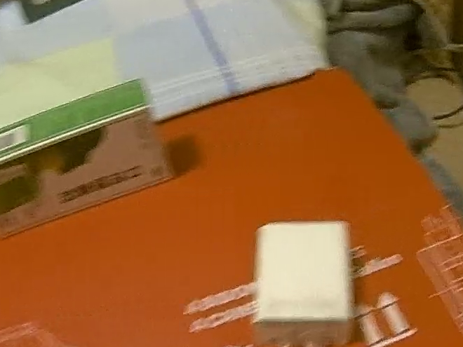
Range to the white plug charger? -> 225 millimetres
Confirm or deny: the white plug charger is wider than 80 millimetres. -> No
